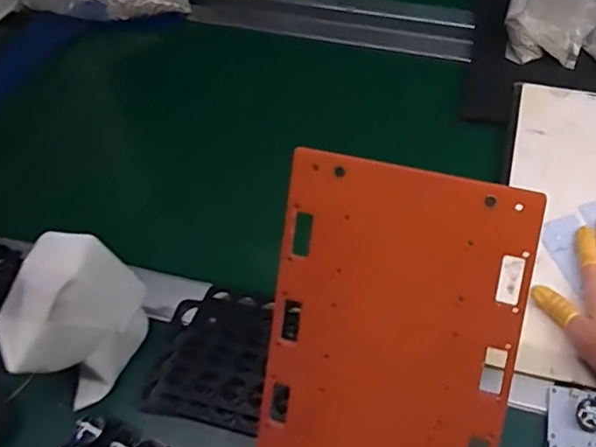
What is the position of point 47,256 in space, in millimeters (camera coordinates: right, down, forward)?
(-183, 21, 494)

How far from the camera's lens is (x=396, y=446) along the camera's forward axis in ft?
1.304

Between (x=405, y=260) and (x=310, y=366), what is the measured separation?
0.326ft

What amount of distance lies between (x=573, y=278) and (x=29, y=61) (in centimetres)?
75.4

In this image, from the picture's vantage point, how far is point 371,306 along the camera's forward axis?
1.267ft

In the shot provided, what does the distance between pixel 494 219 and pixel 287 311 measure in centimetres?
15.1

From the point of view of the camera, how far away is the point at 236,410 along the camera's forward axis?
0.520 meters

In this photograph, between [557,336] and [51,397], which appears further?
[51,397]

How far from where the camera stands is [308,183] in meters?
0.378

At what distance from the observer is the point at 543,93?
0.662 m

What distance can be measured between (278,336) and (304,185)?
107 millimetres

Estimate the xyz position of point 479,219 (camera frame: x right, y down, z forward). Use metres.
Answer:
(0.111, -0.003, 0.343)

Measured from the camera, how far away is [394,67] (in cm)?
64.4

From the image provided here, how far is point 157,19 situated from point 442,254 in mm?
675

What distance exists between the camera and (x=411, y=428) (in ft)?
1.283

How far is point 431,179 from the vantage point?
34.6 centimetres

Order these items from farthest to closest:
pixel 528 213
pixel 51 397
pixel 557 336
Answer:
pixel 51 397, pixel 557 336, pixel 528 213

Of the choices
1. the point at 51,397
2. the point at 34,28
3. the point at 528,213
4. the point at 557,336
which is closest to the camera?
the point at 528,213

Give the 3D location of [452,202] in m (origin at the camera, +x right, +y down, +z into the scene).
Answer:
(0.096, -0.013, 0.346)

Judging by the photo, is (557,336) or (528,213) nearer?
(528,213)

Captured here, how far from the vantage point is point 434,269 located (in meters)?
0.364

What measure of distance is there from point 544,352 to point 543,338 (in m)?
0.011

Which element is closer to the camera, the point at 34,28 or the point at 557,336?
the point at 557,336
